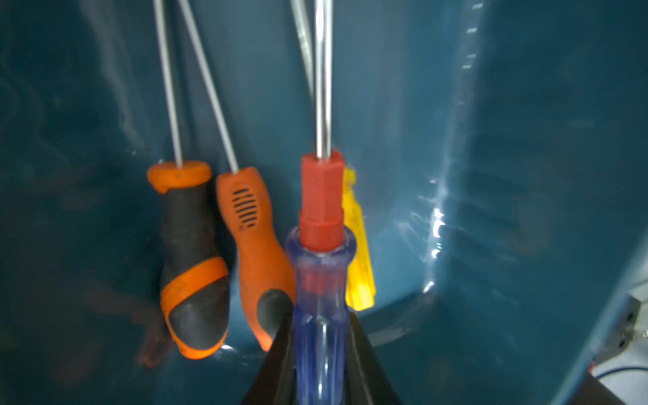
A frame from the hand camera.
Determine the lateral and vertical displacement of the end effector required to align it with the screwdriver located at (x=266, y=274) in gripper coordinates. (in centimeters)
The alignment correction needed for the screwdriver located at (x=266, y=274) in the gripper frame is 2.2 centimeters left and 2.0 centimeters up.
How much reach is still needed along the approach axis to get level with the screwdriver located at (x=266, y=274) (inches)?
The forward distance from the fingertips along the gripper's axis to the screwdriver located at (x=266, y=274) is 0.3 inches.
